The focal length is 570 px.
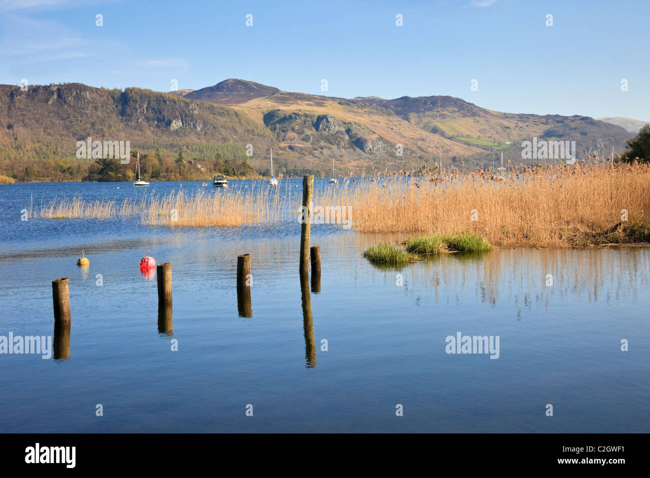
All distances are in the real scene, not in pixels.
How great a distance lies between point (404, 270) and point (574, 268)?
5106 millimetres

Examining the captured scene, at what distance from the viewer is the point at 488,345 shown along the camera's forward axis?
33.5ft

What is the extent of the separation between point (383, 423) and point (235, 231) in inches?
1100

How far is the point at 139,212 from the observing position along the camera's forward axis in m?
53.0

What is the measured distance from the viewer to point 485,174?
85.1 ft

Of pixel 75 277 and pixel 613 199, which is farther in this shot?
pixel 613 199

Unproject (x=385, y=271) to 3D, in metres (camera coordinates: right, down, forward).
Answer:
(1.96, 1.04, 18.42)

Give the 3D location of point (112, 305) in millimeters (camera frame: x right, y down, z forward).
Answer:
(-5352, 1667, 14367)

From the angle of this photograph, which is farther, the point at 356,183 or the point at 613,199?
the point at 356,183

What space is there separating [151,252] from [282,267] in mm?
8107

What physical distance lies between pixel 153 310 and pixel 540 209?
652 inches

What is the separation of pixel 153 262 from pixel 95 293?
448cm

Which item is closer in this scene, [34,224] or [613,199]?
[613,199]

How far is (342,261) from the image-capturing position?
20.8 metres

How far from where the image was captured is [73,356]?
10.2m

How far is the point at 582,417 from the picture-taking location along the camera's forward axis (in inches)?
280

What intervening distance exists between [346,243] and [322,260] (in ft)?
16.7

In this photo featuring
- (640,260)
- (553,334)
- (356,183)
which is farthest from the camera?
(356,183)

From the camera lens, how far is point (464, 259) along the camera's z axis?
19.8m

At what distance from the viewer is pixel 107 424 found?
7.26m

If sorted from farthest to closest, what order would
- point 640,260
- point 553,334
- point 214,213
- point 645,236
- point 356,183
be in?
point 214,213
point 356,183
point 645,236
point 640,260
point 553,334

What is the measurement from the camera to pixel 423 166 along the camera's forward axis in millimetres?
25766

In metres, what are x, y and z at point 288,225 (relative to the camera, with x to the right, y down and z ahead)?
(-2.36, -0.90, 37.25)
